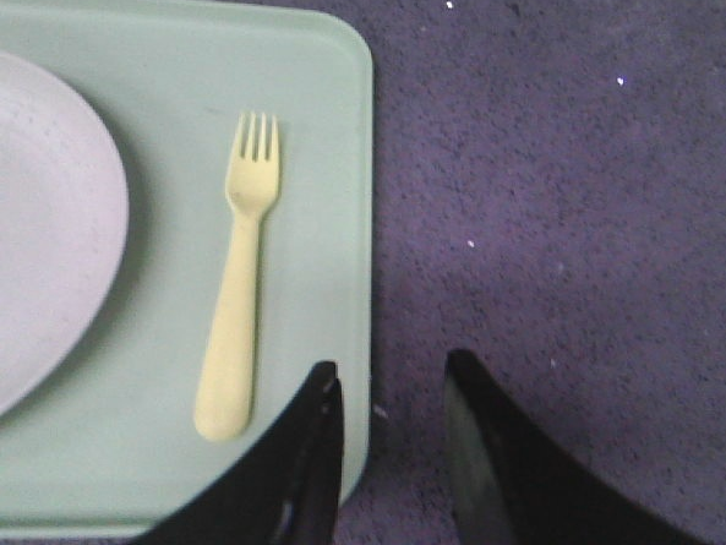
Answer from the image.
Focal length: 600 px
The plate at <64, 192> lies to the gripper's left.
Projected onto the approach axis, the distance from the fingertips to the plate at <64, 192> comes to 17.6 centimetres.
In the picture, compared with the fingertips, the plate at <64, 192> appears higher.
